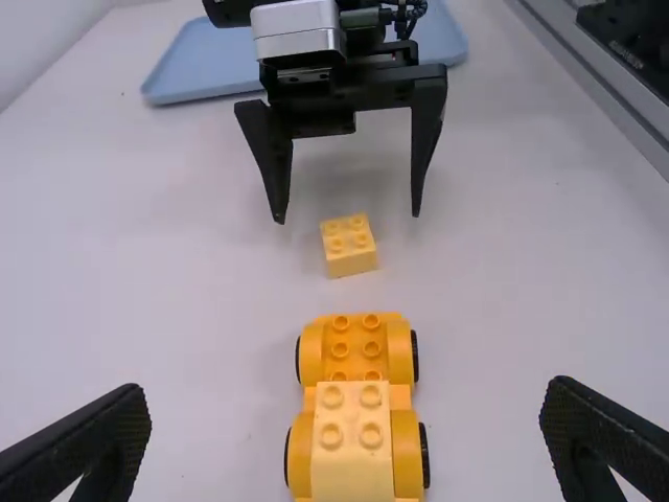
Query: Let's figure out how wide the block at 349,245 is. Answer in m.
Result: 0.031
